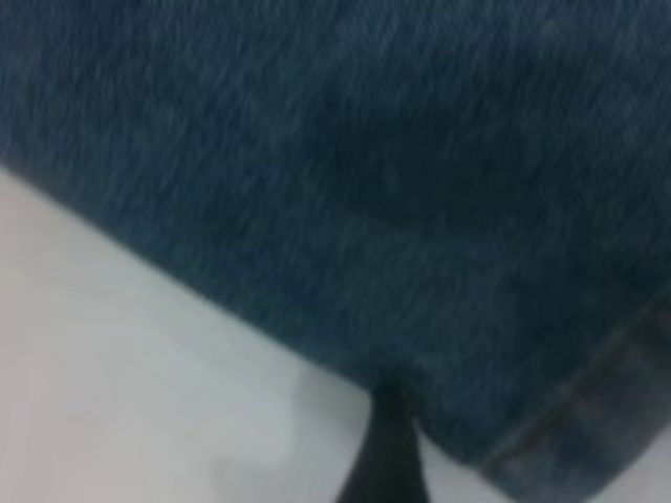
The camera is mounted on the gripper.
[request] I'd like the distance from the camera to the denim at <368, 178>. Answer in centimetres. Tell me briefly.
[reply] Somewhere near 10.9cm.
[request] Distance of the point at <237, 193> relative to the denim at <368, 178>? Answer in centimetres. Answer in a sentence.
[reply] My estimate is 2.2cm.
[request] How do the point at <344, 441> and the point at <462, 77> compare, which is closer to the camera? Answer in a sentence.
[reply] The point at <462, 77> is the nearer one.
